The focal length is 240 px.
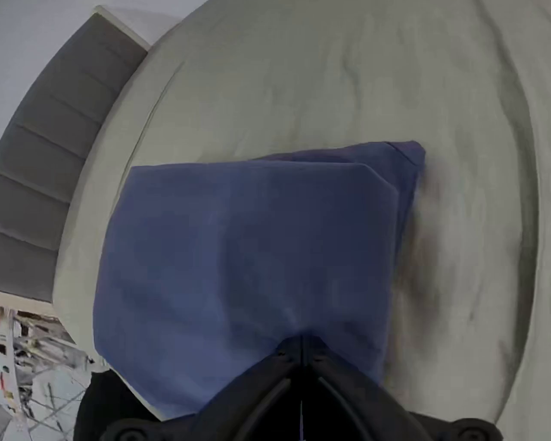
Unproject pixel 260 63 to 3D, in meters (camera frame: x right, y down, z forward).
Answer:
(-0.020, -0.180, 0.246)

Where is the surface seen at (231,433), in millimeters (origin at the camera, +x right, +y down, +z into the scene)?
(-13, 53, 46)

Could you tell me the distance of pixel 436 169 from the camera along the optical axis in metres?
0.117

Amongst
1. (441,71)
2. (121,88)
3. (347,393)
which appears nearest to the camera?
(347,393)

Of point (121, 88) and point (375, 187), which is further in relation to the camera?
point (121, 88)

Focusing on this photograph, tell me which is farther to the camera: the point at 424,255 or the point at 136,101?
the point at 136,101

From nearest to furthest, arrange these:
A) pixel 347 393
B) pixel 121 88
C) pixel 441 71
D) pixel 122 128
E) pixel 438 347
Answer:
pixel 347 393 < pixel 438 347 < pixel 441 71 < pixel 122 128 < pixel 121 88

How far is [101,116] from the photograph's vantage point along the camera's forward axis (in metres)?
0.732

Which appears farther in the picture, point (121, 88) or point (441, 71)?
point (121, 88)

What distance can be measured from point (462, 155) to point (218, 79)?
0.290m

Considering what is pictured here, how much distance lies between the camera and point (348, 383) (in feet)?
0.209

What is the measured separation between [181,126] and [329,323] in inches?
11.35

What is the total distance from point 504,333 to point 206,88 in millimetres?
377

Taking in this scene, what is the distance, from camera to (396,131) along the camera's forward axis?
137 millimetres

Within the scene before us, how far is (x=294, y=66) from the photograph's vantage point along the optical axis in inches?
8.36

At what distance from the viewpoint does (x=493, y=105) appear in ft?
0.345

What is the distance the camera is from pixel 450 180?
4.35 inches

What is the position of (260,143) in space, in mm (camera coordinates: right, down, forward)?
(-13, -63, 195)

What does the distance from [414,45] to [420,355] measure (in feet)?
0.748

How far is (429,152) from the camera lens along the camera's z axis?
12.2 cm

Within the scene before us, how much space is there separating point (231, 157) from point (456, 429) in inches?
8.76

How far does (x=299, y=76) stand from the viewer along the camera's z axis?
0.666 ft

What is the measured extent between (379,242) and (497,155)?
0.091m
